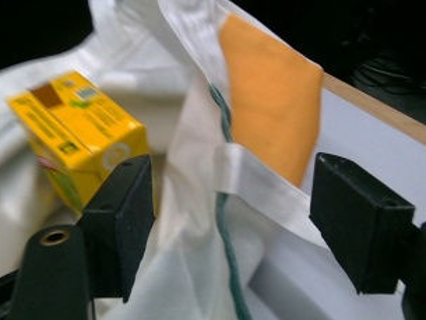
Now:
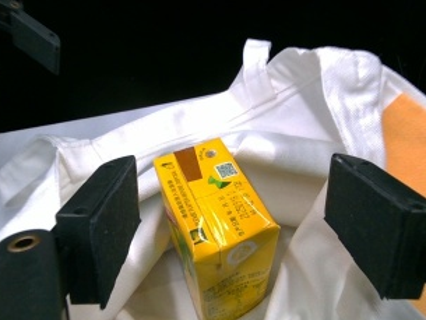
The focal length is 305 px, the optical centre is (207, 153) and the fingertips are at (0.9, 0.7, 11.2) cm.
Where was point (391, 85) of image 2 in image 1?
[221, 7]
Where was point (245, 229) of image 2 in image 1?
[113, 133]
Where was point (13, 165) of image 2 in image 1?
out of view
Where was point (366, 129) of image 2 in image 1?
[205, 40]
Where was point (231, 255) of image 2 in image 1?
[106, 160]
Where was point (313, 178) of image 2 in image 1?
[174, 97]
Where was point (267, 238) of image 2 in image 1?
[137, 139]
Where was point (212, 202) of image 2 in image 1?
[77, 120]
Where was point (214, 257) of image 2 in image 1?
[90, 164]
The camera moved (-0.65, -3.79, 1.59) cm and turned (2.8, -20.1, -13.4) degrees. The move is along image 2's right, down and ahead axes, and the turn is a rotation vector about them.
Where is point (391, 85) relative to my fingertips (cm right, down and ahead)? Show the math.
Same point in image 1: (221, 7)
Lens distortion: small
With the camera's turn undone = (221, 7) rotated by (-2.8, 20.1, 13.4) degrees = (368, 32)
Parallax in y = 32 − 85 = -53 px
Pixels from centre = 32 − 153 = -121 px
Depth = (focal length × move down − pixels from centre × move ahead) ÷ parallax = (305 × (-3.79) − (-121) × 1.59) ÷ (-53) = (-1155.95 − (-192.39)) ÷ (-53) = -963.56 ÷ (-53) = 18.2 cm
Right of the camera ≈ 11.1 cm
Down from the camera ≈ -4.1 cm
From the fingertips = (right, down, depth) − fingertips = (11.1, -4.1, 18.2) − (0.9, 0.7, 11.2) = (10.2, -4.8, 7.0) cm
If I closed now, would that point be between the fingertips? no
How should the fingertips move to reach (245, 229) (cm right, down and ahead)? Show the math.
Same point in image 1: (113, 133)
Lens distortion: small
With the camera's turn undone = (113, 133) rotated by (-2.8, 20.1, 13.4) degrees = (227, 140)
Parallax in y = 140 − 229 = -89 px
Pixels from centre = 140 − 153 = -13 px
Depth = (focal length × move down − pixels from centre × move ahead) ÷ parallax = (305 × (-3.79) − (-13) × 1.59) ÷ (-89) = (-1155.95 − (-20.67)) ÷ (-89) = -1135.28 ÷ (-89) = 12.8 cm
Right of the camera = (x − centre x) × depth ÷ focal length = (245 − 207) × 12.8 ÷ 305 = 1.6 cm
Down from the camera = (y − centre y) × depth ÷ focal length = (229 − 153) × 12.8 ÷ 305 = 3.2 cm
From the fingertips = (right, down, depth) − fingertips = (1.6, 3.2, 12.8) − (0.9, 0.7, 11.2) = (0.7, 2.5, 1.6) cm
If I closed now, would that point be between the fingertips? no
